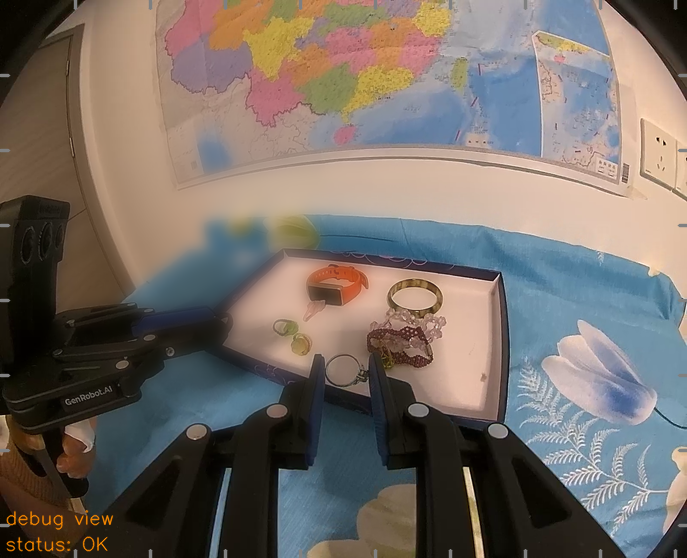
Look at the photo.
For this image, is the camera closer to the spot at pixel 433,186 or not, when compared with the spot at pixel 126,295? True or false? True.
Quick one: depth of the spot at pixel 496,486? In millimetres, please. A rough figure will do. ~47 mm.
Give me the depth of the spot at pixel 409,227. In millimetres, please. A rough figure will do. ~363 mm.
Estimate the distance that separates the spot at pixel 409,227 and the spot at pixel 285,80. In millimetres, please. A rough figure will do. ~312 mm.
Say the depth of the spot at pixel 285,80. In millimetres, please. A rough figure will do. ~305 mm.
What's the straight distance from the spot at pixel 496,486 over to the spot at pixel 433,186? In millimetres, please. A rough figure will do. ~359 mm.
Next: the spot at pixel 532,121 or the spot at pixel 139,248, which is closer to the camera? The spot at pixel 532,121.
